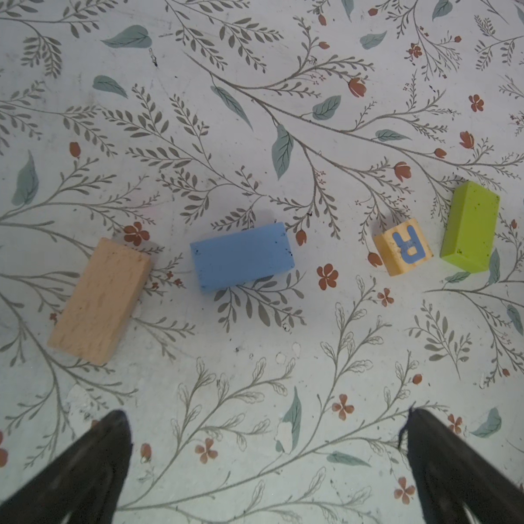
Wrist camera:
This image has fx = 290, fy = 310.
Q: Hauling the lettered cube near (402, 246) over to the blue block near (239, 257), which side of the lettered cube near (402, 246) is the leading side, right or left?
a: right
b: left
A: b
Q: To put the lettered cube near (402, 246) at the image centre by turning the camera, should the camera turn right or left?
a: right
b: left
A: a
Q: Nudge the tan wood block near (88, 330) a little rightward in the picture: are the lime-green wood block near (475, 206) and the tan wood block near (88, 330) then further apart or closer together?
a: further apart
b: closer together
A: b
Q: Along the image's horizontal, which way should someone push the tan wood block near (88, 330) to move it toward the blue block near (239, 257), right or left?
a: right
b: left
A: a
